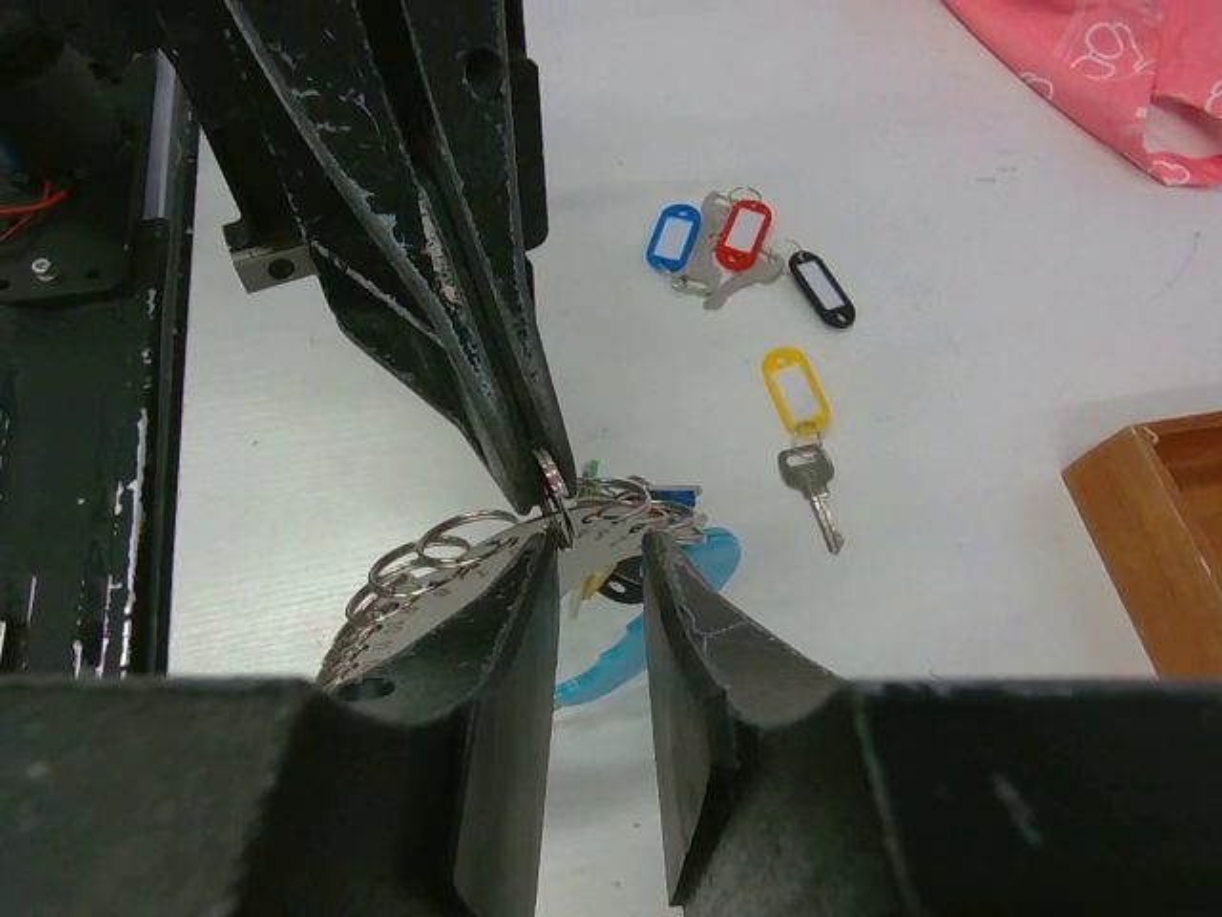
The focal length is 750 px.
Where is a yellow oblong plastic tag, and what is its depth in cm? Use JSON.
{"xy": [804, 409], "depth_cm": 35.4}
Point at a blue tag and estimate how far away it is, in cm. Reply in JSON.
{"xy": [676, 230], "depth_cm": 39.7}
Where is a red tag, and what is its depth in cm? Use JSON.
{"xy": [745, 234], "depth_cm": 39.9}
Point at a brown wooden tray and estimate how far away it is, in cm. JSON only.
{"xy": [1148, 486], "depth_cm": 30.1}
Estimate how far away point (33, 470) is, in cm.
32.2
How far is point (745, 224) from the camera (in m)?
0.402
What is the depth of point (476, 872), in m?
0.064
